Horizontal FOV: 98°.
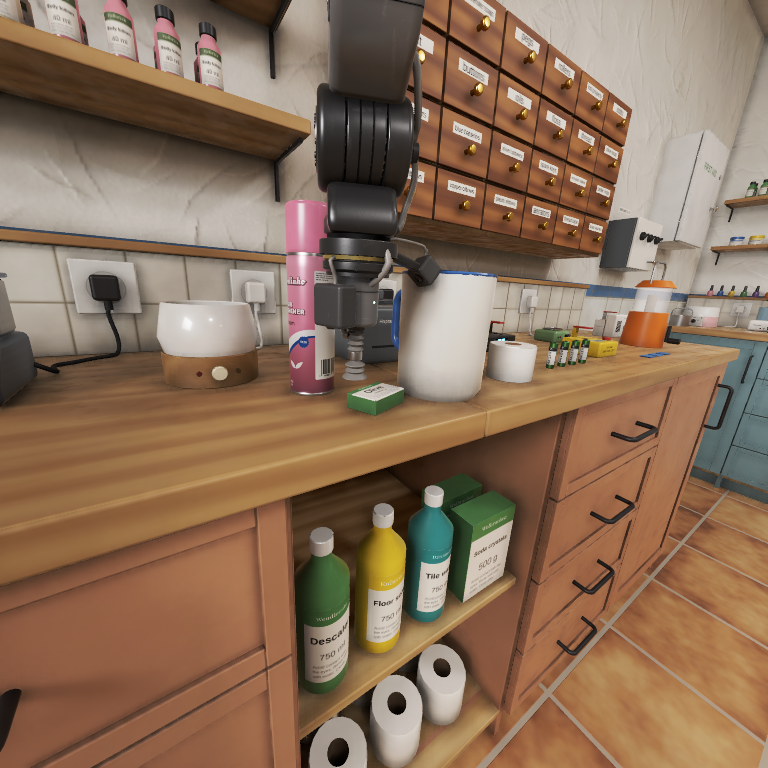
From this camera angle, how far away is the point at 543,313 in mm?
1251

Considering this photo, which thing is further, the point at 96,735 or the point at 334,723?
the point at 334,723

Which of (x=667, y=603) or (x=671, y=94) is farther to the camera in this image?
(x=671, y=94)

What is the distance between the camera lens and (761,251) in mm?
1998

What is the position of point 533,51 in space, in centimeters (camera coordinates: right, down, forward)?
(33.6, -74.8, 74.1)

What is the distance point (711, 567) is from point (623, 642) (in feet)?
2.15

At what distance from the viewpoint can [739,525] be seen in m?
1.58

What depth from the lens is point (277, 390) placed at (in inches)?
16.40

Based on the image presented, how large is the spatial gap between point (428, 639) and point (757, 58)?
11.199 ft

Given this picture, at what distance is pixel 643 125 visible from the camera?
56.48 inches

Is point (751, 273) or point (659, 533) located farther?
point (751, 273)

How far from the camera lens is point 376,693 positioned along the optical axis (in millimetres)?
696

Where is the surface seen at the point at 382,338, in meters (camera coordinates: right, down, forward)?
(-0.003, -0.080, 0.576)

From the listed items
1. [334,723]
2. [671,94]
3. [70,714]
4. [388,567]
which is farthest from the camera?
[671,94]

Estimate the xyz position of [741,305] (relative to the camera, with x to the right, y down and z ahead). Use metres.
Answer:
(2.210, -0.485, 2.035)

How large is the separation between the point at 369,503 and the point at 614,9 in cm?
184.9

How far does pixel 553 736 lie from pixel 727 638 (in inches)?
28.61

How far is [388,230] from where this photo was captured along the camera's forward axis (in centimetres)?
26.3

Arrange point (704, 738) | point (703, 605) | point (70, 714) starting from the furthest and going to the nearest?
point (703, 605) → point (704, 738) → point (70, 714)

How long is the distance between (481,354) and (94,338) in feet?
2.04

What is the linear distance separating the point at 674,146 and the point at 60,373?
240.2 centimetres

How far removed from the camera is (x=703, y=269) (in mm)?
2218

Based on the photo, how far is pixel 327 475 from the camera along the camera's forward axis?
277mm
